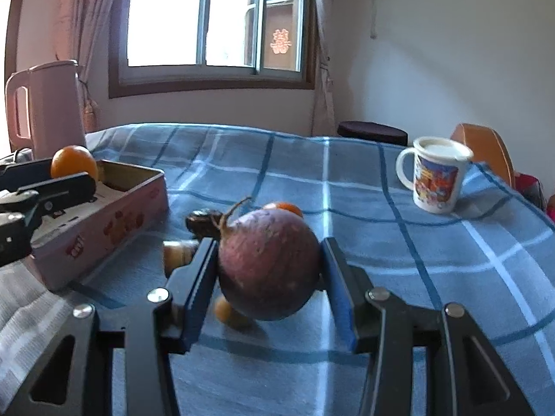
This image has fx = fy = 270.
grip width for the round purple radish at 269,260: 4.1 cm
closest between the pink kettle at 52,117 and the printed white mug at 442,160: the printed white mug
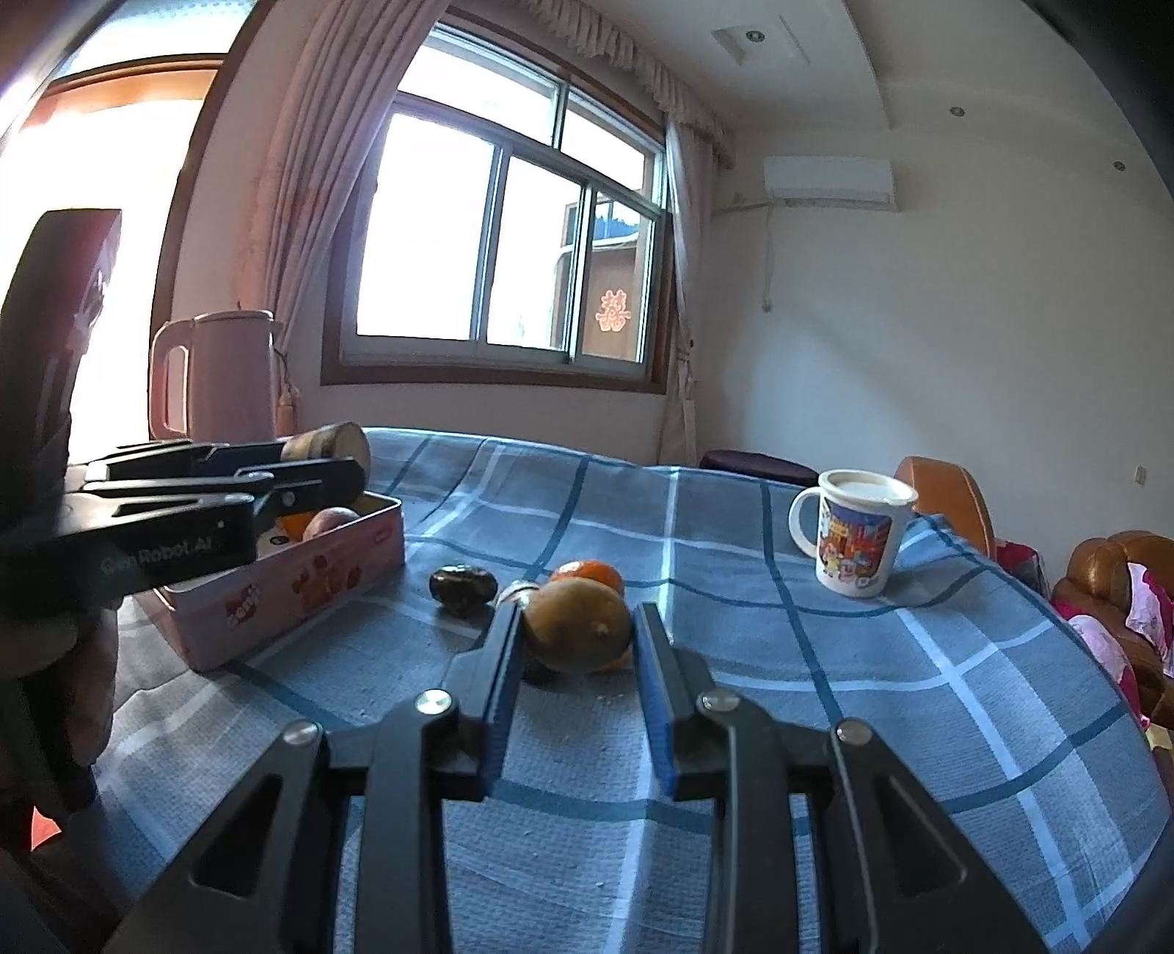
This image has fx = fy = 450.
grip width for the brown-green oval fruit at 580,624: 2.6 cm
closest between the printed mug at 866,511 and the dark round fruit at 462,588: the dark round fruit
